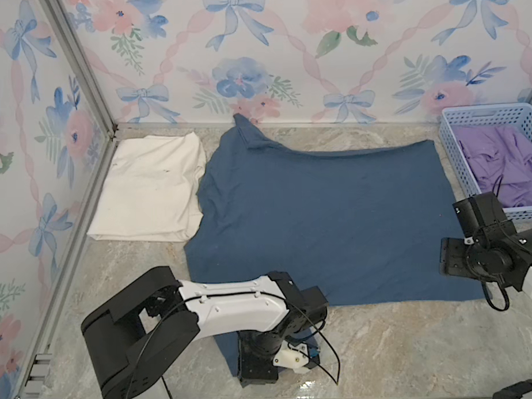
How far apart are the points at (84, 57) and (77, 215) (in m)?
0.401
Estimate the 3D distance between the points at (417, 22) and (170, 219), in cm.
74.8
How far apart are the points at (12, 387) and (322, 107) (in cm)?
96.3
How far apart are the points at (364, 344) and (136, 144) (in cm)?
79.0
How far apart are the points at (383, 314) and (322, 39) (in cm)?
65.4
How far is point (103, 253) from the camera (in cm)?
98.2
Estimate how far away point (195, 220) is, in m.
1.024
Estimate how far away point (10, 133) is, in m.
0.849
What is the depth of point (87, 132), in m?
1.163
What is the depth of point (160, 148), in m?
1.155
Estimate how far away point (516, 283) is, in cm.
56.9
